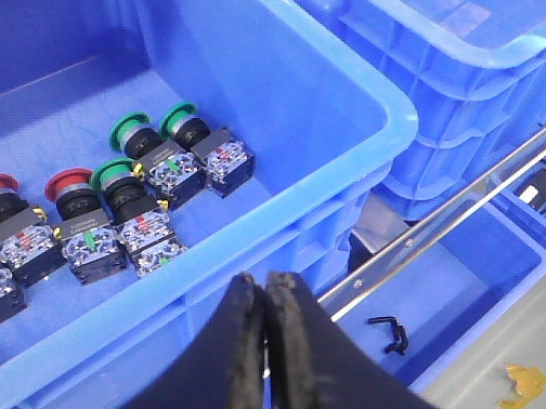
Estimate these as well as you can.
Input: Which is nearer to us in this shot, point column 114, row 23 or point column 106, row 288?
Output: Point column 106, row 288
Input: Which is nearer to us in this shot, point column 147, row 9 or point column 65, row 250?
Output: Point column 65, row 250
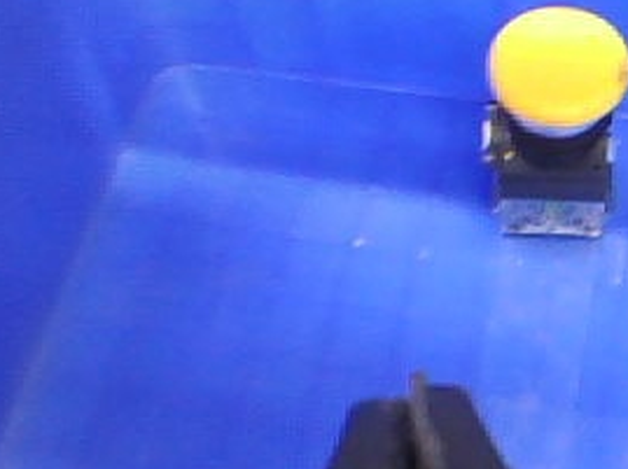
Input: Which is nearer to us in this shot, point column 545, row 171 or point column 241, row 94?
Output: Point column 545, row 171
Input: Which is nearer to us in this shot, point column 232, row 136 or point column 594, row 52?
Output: Point column 594, row 52
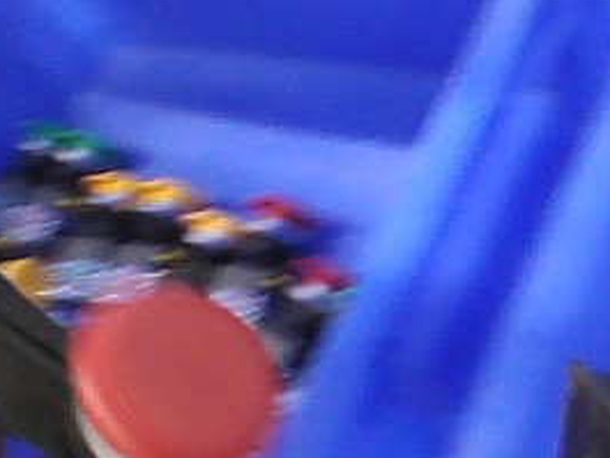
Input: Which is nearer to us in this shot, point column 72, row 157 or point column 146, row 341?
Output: Point column 146, row 341
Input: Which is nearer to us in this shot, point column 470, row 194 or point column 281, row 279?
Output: Point column 470, row 194
